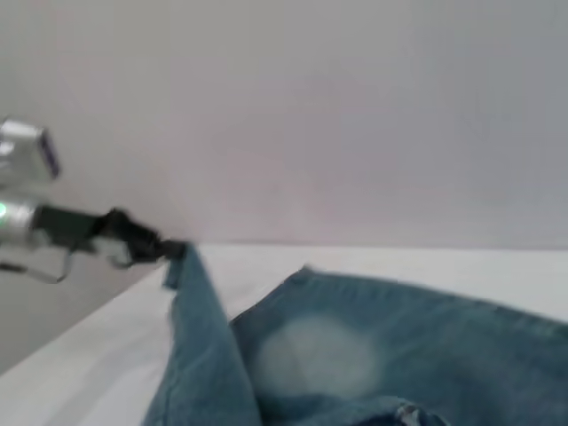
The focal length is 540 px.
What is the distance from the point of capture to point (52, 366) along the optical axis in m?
0.738

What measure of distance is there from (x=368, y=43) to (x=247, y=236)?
394 mm

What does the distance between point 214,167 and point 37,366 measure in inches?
14.71

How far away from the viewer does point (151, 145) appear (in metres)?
0.858

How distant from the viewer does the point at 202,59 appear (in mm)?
663

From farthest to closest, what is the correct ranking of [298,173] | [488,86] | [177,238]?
[177,238], [298,173], [488,86]

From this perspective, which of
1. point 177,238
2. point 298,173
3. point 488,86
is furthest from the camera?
point 177,238

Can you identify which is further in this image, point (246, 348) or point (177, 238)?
point (177, 238)

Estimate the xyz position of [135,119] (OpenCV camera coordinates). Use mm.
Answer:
(-243, -149, 848)

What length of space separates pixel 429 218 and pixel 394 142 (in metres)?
0.088

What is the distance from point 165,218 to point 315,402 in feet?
2.022

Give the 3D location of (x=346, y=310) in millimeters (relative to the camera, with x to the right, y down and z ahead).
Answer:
(54, 92, 514)

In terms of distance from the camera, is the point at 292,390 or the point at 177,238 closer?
the point at 292,390

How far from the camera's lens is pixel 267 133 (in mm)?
654

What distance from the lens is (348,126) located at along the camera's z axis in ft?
1.848

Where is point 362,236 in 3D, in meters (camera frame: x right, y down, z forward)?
(0.086, 0.026, 0.637)

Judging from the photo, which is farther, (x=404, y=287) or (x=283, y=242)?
(x=283, y=242)

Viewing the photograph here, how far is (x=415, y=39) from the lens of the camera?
0.462 m

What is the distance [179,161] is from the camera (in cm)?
82.7

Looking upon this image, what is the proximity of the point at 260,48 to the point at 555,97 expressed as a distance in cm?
30.7

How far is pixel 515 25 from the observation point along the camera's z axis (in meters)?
0.402

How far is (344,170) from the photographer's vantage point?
600mm

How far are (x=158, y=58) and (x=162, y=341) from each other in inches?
14.56
